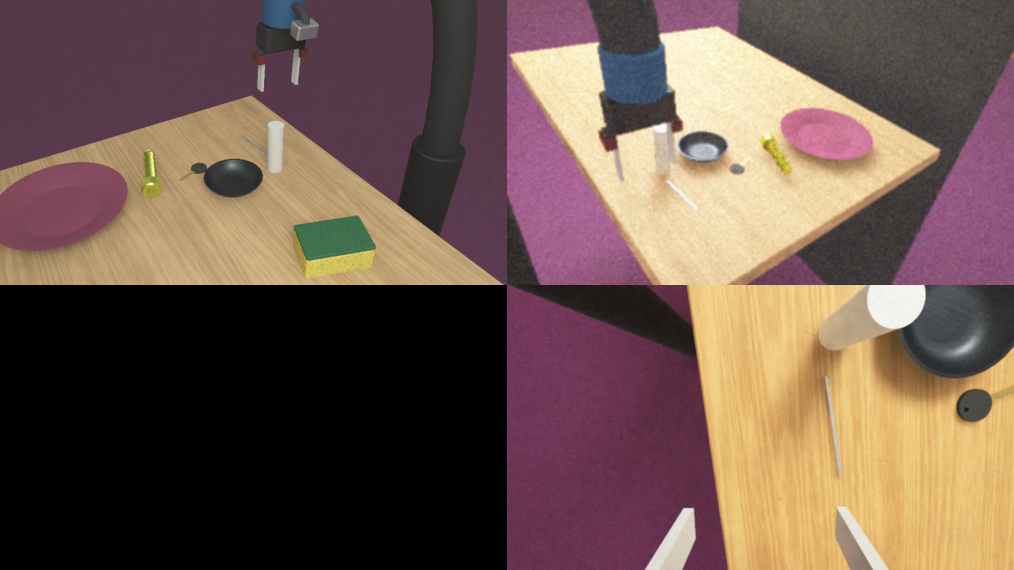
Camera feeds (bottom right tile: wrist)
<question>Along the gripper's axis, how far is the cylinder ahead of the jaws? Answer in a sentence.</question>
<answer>The cylinder lies ahead of the gripper tips, along the gripper axis, by 0.010 m.</answer>
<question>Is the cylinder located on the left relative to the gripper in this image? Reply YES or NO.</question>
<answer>NO.</answer>
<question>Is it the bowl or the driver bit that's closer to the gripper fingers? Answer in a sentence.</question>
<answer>In the comparison of the bowl and the driver bit, the gripper's nearest is the driver bit.</answer>
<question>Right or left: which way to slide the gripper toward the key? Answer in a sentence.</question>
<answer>Horizontally, the key is offset from the gripper to the right.</answer>
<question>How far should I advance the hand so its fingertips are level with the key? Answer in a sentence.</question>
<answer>The axial distance from the jaws to the key is 0.100 m.</answer>
